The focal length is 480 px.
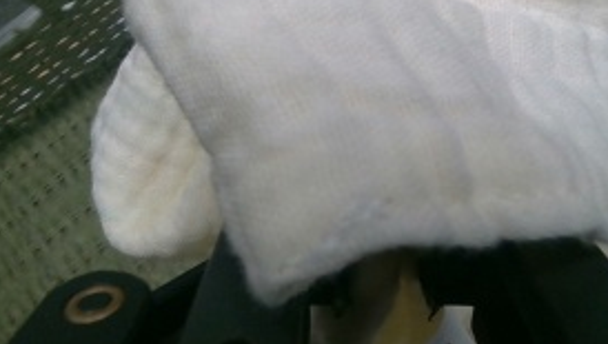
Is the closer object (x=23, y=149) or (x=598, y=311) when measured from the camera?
(x=598, y=311)

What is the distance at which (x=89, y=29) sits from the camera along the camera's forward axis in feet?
1.045

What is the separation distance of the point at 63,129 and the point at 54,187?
0.040m

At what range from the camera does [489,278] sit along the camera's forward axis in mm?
75

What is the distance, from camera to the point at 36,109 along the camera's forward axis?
0.349 meters

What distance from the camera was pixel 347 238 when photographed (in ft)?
0.221

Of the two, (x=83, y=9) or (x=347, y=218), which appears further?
(x=83, y=9)

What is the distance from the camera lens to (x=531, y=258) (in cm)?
6.8

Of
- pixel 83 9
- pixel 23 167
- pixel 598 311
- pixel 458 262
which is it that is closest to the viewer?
pixel 598 311

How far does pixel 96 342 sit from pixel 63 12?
287mm

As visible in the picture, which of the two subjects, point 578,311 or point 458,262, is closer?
point 578,311

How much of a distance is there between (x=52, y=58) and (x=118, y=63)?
0.043m

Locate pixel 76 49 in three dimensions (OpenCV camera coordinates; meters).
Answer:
(-0.150, -0.081, 0.326)

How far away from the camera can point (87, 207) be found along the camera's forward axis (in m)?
0.331

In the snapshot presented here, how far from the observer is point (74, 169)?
13.31 inches

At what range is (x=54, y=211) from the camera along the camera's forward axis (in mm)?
334

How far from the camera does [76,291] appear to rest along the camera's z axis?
68 mm

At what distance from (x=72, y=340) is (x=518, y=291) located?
0.058 metres

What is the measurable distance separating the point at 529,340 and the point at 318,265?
0.029 meters

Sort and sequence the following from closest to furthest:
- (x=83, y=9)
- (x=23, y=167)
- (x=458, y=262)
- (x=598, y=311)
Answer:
(x=598, y=311) < (x=458, y=262) < (x=83, y=9) < (x=23, y=167)

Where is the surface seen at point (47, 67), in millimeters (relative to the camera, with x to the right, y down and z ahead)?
(-167, -69, 325)

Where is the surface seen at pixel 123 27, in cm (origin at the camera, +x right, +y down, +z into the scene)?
(-12.3, -9.9, 33.4)

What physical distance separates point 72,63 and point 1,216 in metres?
0.113
